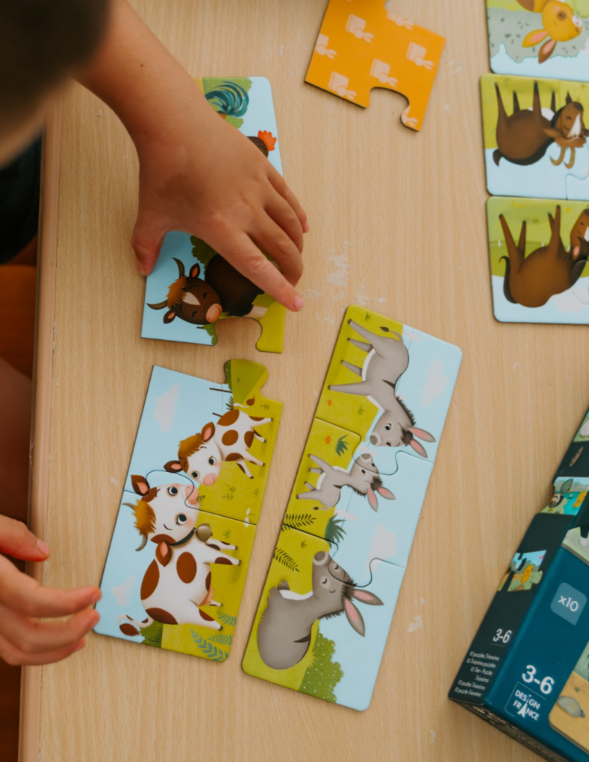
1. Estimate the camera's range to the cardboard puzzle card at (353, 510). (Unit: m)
0.460m
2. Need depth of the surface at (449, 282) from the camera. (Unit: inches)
19.5in
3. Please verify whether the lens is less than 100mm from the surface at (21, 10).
No
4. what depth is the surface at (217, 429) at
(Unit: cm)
45.4cm
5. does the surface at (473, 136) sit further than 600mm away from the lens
No
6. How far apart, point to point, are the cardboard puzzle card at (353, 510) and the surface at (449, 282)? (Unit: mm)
147mm
